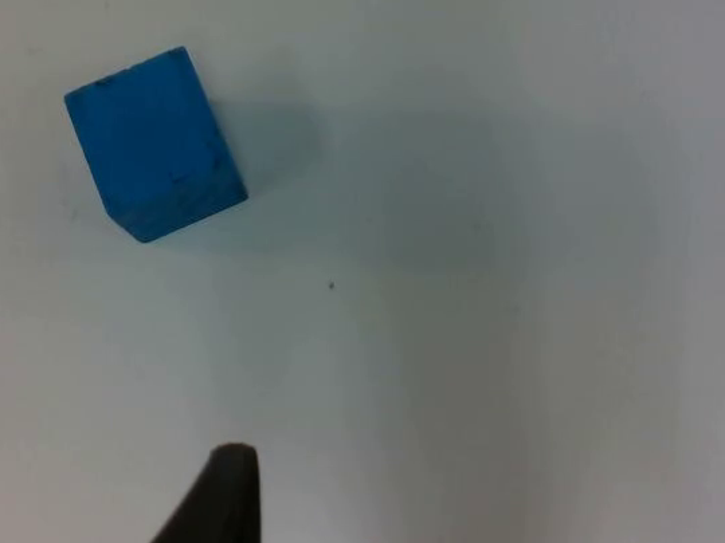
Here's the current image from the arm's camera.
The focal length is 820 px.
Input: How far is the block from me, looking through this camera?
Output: 0.295 m
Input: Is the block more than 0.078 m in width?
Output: no
